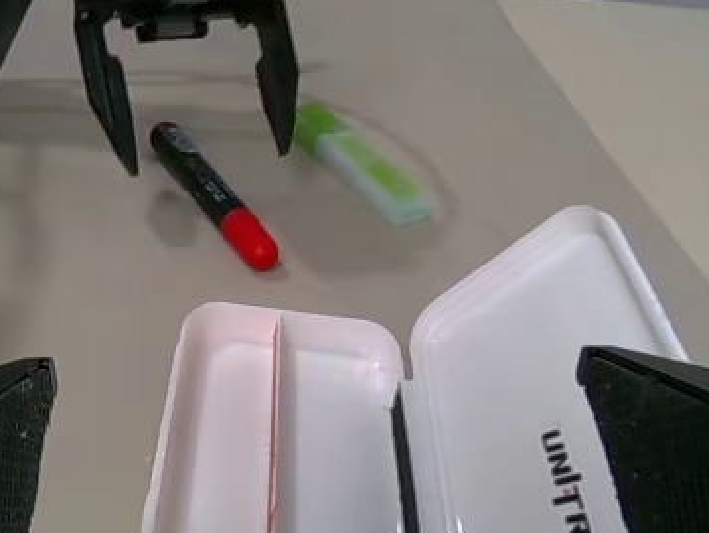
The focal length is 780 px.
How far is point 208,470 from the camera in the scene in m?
0.262

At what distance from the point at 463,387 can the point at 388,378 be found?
0.043 metres

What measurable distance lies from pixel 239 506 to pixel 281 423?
0.038 metres

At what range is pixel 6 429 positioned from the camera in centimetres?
8.1

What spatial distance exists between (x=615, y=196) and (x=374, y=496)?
0.264 m

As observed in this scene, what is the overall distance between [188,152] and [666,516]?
34.1cm

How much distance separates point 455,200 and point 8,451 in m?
0.361

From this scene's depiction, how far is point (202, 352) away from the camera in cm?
30.2

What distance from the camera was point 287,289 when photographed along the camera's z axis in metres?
0.348

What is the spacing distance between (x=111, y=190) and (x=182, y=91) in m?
0.111

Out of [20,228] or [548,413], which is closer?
[548,413]

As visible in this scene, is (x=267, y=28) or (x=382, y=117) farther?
(x=382, y=117)

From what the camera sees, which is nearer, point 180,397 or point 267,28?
point 180,397

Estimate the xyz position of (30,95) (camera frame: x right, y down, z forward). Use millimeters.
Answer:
(-189, -100, 441)

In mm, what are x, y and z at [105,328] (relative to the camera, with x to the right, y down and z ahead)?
(-102, 25, 308)

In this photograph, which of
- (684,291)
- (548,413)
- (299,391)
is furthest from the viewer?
(684,291)

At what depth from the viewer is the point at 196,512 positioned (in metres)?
0.249

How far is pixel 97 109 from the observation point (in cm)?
33.7

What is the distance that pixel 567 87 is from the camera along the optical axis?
56.6cm

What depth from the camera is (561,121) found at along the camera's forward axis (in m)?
0.523

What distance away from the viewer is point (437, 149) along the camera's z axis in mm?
465

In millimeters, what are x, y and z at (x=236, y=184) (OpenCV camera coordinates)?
(-62, -42, 404)

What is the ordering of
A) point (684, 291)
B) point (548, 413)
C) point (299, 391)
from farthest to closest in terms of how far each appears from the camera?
1. point (684, 291)
2. point (299, 391)
3. point (548, 413)
